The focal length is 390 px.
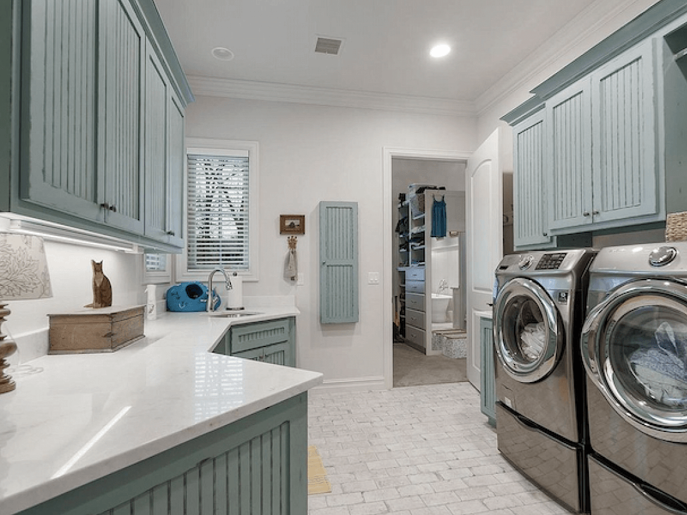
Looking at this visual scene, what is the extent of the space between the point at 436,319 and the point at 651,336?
4.16 m

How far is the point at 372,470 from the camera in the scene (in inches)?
91.3

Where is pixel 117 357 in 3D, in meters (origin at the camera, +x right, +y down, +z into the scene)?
(-0.86, 0.38, 1.41)

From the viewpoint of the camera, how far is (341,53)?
310cm

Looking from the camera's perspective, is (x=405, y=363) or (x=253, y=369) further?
(x=405, y=363)

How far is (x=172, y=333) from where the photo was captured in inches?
78.1

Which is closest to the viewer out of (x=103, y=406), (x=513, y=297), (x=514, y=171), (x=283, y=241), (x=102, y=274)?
(x=103, y=406)

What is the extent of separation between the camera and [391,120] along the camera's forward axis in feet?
12.9

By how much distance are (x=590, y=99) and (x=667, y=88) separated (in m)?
0.41

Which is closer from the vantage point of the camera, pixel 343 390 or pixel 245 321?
pixel 245 321

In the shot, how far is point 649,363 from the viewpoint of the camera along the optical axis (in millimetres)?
1620

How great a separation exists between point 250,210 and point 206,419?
9.42ft

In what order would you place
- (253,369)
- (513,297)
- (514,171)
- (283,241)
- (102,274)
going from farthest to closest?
(283,241) → (514,171) → (513,297) → (102,274) → (253,369)

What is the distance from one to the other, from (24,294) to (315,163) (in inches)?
118

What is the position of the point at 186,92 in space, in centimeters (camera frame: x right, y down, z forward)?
(-107, -112, 250)

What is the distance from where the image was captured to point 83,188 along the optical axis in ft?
3.60

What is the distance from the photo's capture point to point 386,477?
2.25 meters

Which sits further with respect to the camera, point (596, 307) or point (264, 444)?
point (596, 307)

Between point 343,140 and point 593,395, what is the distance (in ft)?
9.28

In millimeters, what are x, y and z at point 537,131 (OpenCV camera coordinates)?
(1301, -866, 2758)

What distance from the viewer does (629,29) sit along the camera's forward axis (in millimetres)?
2054

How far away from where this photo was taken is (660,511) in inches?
62.6

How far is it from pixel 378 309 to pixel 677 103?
102 inches
